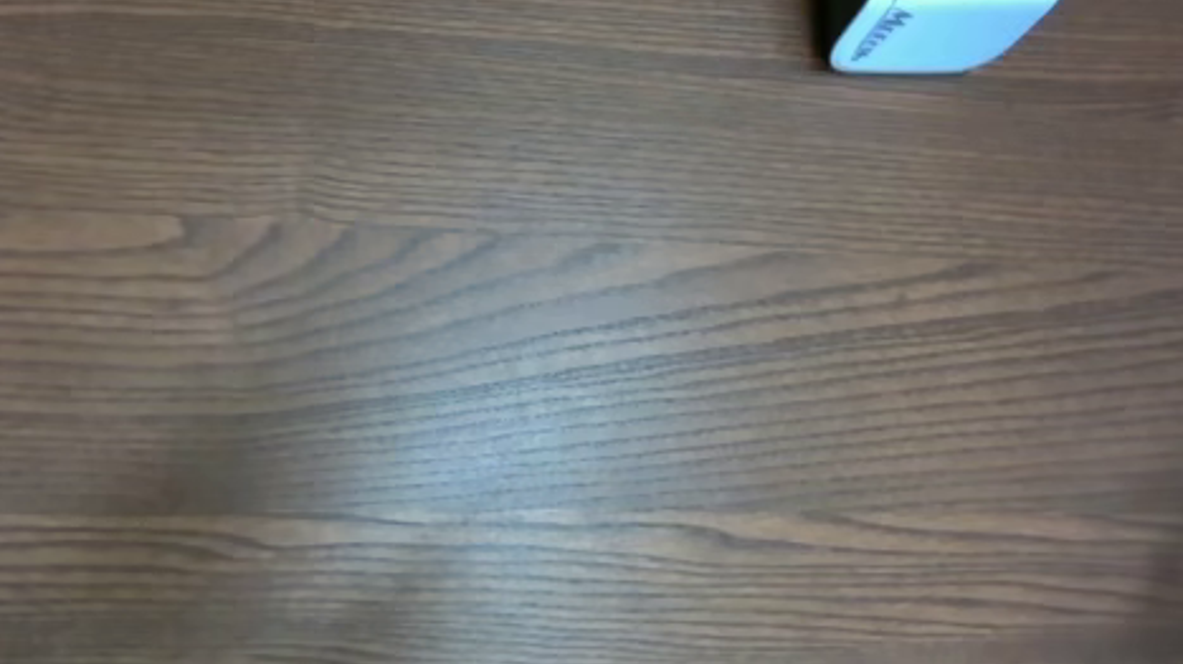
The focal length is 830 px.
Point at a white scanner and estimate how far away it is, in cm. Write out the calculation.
Pixel: (913, 24)
Opposite edges: (827, 24), (1034, 24)
Size in the image = 1034 - 827 = 207 px
Physical size ~ 8.7 cm
Depth = focal length * physical size / size in the image = 830 * 8.7 / 207 = 34.9 cm
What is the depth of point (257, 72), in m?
0.346
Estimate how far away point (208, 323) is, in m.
0.334
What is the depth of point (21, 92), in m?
0.331
